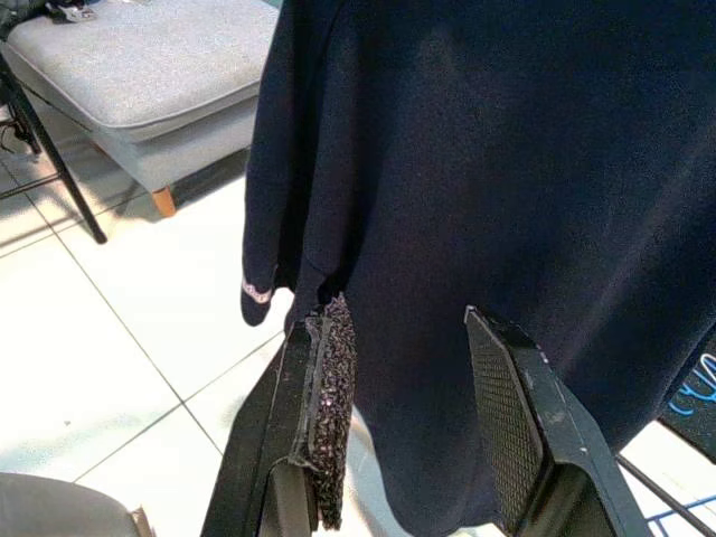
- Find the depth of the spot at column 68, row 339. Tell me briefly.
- 34.3 inches, roughly.
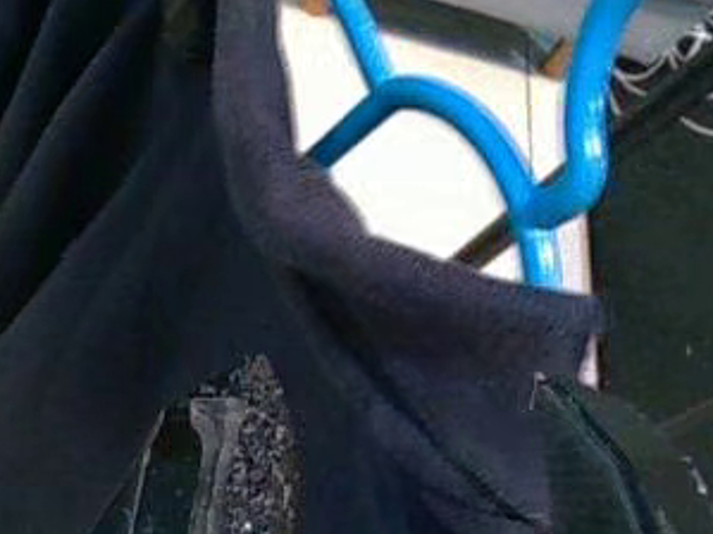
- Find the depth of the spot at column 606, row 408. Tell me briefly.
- 4.0 inches, roughly.
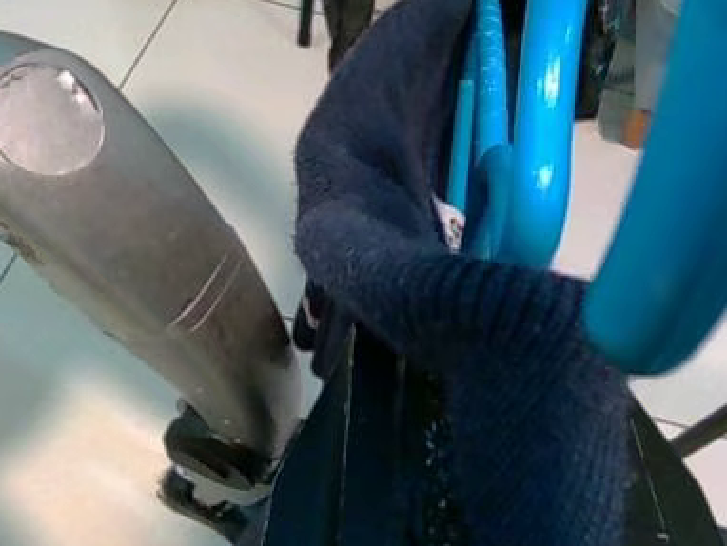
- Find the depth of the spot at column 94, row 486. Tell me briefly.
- 34.6 inches, roughly.
